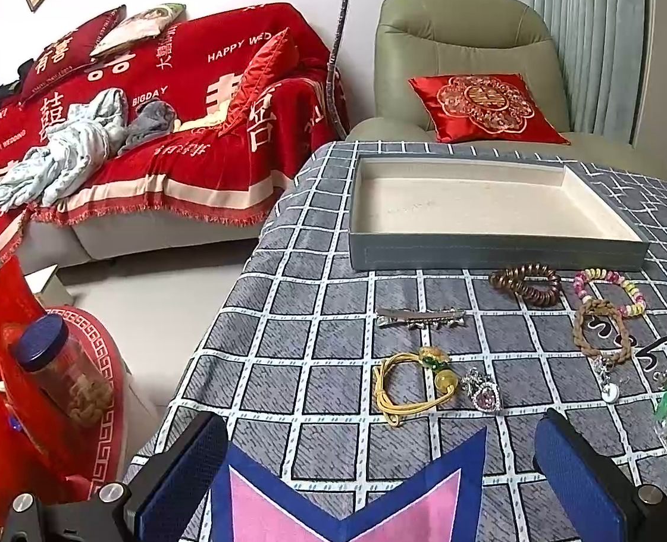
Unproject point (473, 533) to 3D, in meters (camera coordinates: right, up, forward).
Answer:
(0.062, -0.120, 0.128)

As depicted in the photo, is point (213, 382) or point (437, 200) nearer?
point (213, 382)

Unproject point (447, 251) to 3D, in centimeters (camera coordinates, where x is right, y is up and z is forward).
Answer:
(9.2, 1.7, 28.6)

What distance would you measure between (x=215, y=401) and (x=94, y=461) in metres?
0.339

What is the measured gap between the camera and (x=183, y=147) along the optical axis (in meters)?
1.088

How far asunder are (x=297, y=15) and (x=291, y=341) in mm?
1675

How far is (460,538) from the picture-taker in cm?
12.8

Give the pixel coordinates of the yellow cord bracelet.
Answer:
[414, 385]

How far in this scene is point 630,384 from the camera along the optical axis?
0.178 m

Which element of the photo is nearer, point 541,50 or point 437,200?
point 437,200

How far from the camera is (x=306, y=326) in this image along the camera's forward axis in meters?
0.262

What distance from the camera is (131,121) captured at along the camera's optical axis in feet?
4.654

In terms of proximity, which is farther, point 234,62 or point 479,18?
point 234,62

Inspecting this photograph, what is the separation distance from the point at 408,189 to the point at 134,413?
51.0 cm

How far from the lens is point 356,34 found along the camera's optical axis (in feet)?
4.938

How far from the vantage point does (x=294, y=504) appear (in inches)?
6.11

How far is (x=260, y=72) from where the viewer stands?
40.96 inches

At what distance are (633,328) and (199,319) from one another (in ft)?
3.710
